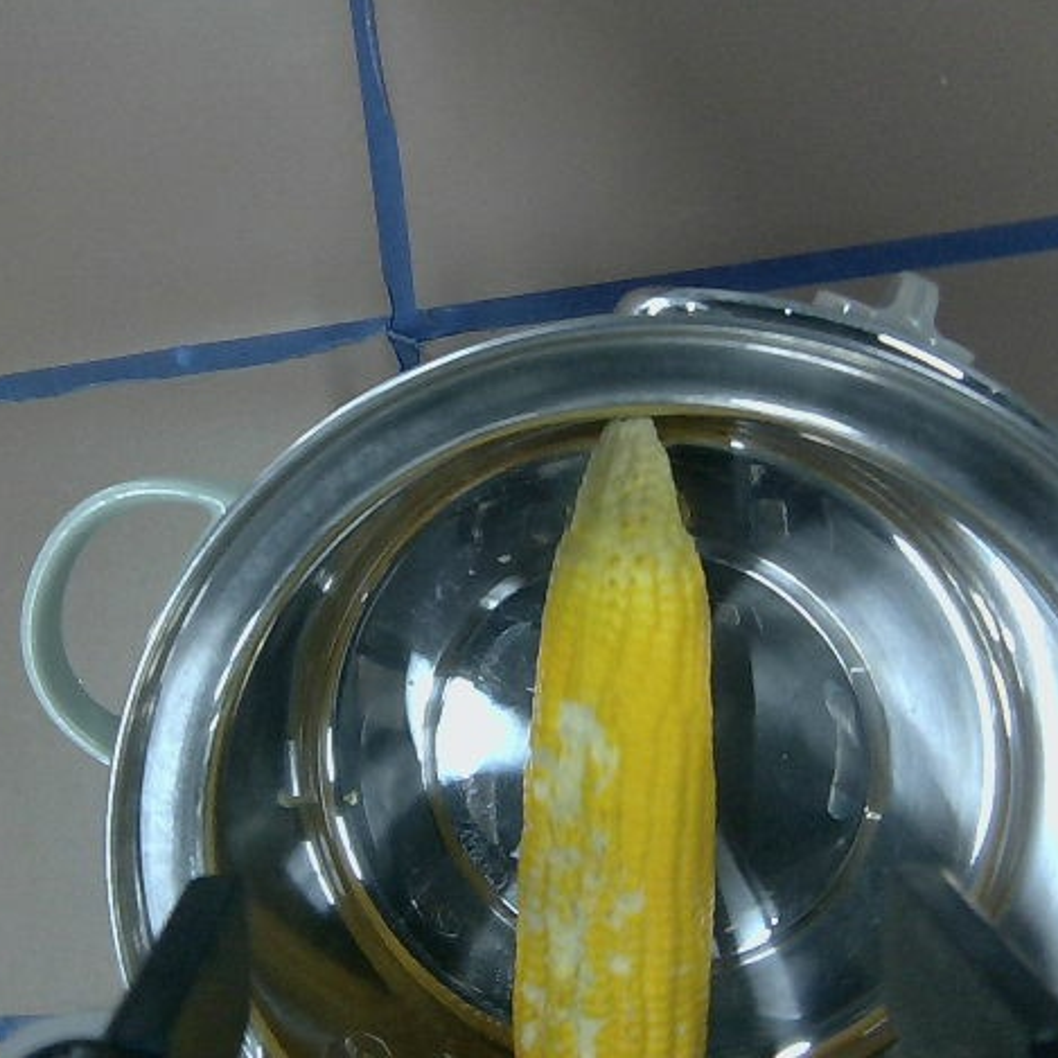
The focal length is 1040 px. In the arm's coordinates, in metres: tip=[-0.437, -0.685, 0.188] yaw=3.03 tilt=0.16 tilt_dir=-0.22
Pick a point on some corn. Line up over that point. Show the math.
Corn: at (616, 849)
Going straight down, the gripper lands at: (584, 741)
Gap right in the image ≈ 0.008 m
Gap up in the image ≈ -0.025 m
Image right, in the arm's axes = (cos(yaw), sin(yaw)) = (cos(3.03), sin(3.03)) = (-0.994, 0.111)
Image up, in the arm's axes = (-sin(yaw), cos(yaw)) = (-0.111, -0.994)
Move = gap right · image right + gap up · image up = 0.008 · (-0.994, 0.111) + (-0.025) · (-0.111, -0.994) = (-0.005, 0.026) m
New position = tip + move = (-0.437, -0.685) + (-0.005, 0.026) = (-0.442, -0.659) m
Distance to move = √((-0.005)² + 0.026²) = 0.026 m
Lined up to begin with (within 0.02 m)? 0.026 ≥ 0.02, so no
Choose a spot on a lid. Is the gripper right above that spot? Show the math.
Lid: at (953, 628)
Going straight down, the gripper lands at: (584, 741)
Gap right in the image ≈ 0.091 m
Gap up in the image ≈ 0.019 m
Image right, in the arm's axes = (cos(yaw), sin(yaw)) = (cos(3.03), sin(3.03)) = (-0.994, 0.111)
Image up, in the arm's axes = (-sin(yaw), cos(yaw)) = (-0.111, -0.994)
Move = gap right · image right + gap up · image up = 0.091 · (-0.994, 0.111) + 0.019 · (-0.111, -0.994) = (-0.093, -0.009) m
New position = tip + move = (-0.437, -0.685) + (-0.093, -0.009) = (-0.530, -0.694) m
Distance to move = √((-0.093)² + (-0.009)²) = 0.093 m
Lined up (within 0.02 m)? 0.093 ≥ 0.02, so no
